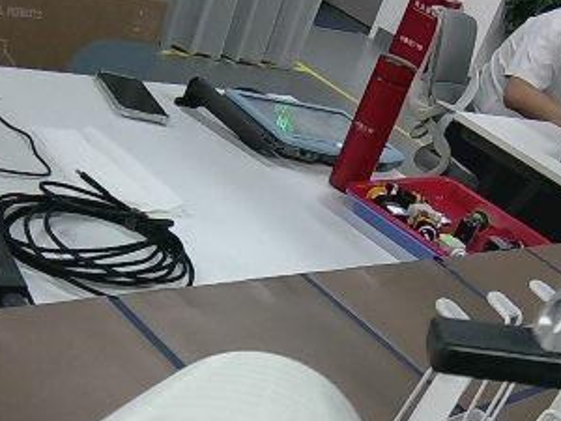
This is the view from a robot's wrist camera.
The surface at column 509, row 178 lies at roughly 2.215 metres from the camera.
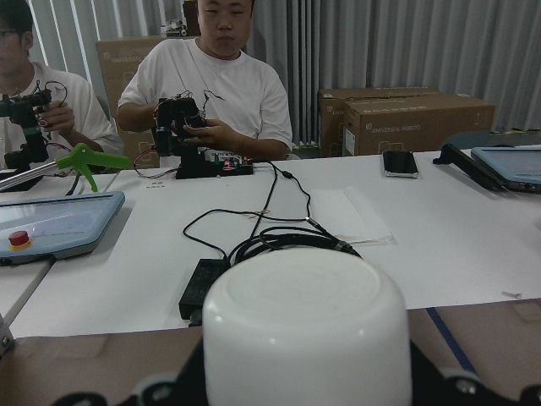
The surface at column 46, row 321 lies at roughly 0.549 metres from the camera.
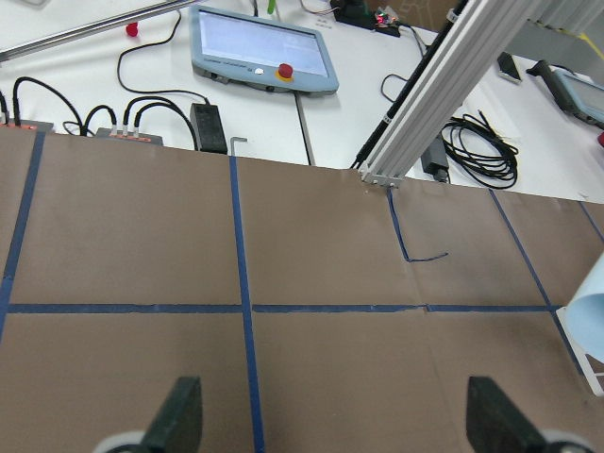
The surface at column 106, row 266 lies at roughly 0.472 metres from the camera.
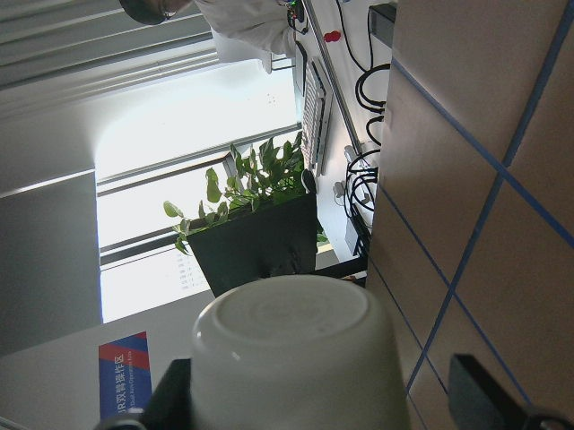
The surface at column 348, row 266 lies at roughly 1.142 metres from the camera.
